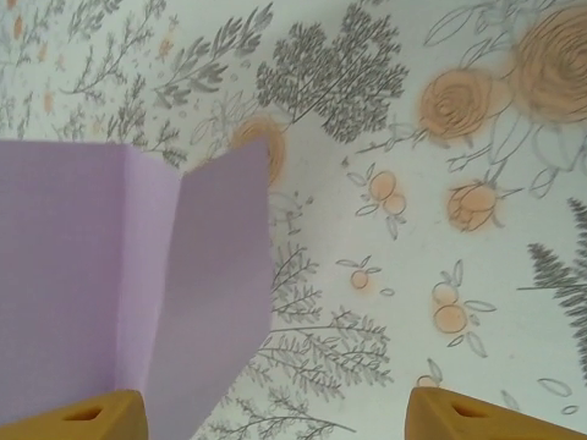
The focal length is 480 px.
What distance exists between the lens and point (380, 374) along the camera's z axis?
20.7 cm

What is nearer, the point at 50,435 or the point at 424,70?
the point at 50,435

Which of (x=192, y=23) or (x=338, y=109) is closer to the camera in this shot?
(x=338, y=109)

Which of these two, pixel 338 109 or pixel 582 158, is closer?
pixel 582 158

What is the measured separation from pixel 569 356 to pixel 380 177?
9.6 cm

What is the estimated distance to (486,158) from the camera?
0.592 ft

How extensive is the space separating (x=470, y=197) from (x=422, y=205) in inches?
0.76

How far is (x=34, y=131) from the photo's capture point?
0.439 metres

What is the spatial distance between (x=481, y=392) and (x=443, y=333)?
25 mm

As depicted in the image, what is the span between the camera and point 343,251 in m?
0.221

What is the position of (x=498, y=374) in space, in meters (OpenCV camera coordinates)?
(0.075, 0.057, 0.176)

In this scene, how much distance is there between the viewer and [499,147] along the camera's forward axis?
17.7cm

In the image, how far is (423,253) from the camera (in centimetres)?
19.5

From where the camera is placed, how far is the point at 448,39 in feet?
0.623

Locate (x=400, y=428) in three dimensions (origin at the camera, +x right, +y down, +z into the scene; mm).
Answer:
(45, 88, 201)

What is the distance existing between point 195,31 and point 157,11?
45mm

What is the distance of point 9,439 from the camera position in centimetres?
6.9

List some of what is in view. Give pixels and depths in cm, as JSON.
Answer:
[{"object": "paper", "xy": [28, 264], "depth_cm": 14.7}]
